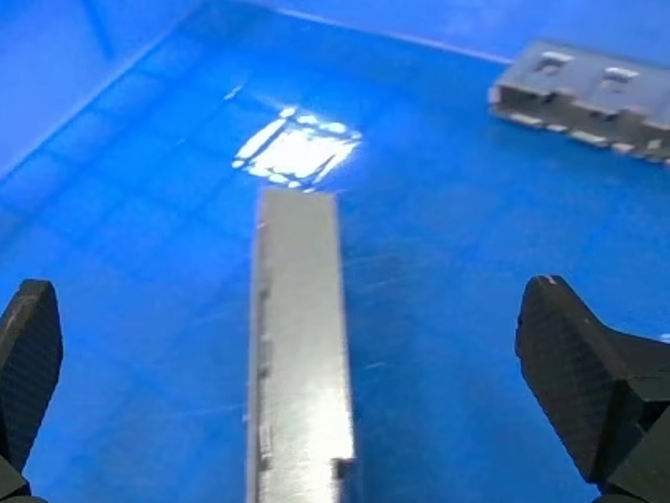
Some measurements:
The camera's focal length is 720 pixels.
Relative to the camera, the spot at pixel column 297, row 362 sits at a depth of 18.9 cm.
Comparing the spot at pixel column 208, row 492 with the spot at pixel column 68, row 165, the nearer to the camera is the spot at pixel column 208, row 492.
As far as I can tell, the spot at pixel column 131, row 213 is 27.7 cm from the camera.
The camera's distance to the spot at pixel column 4, row 95 comes out to 29.0 cm.
The distance between the lens and the spot at pixel column 413, row 317 is 23.8 cm.
The spot at pixel column 436, row 2 lies at roughly 31.0 cm from the camera.
The estimated distance from the spot at pixel column 208, row 492 to the spot at pixel column 297, row 362 is 5.1 cm.
